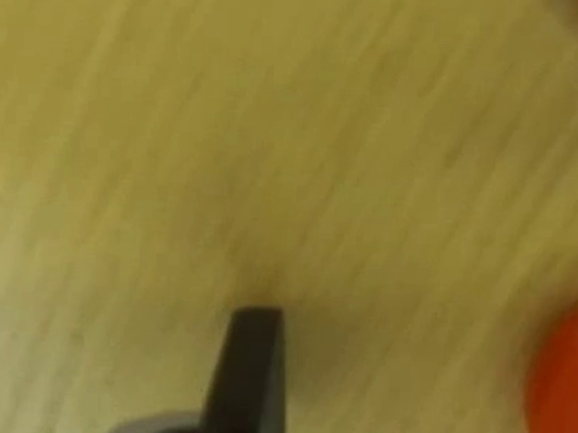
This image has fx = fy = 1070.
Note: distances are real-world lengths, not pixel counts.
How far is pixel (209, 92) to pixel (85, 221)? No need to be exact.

27mm.

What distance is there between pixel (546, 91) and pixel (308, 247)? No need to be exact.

41mm.

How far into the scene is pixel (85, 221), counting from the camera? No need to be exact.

158mm.

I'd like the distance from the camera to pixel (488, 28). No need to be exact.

146mm.

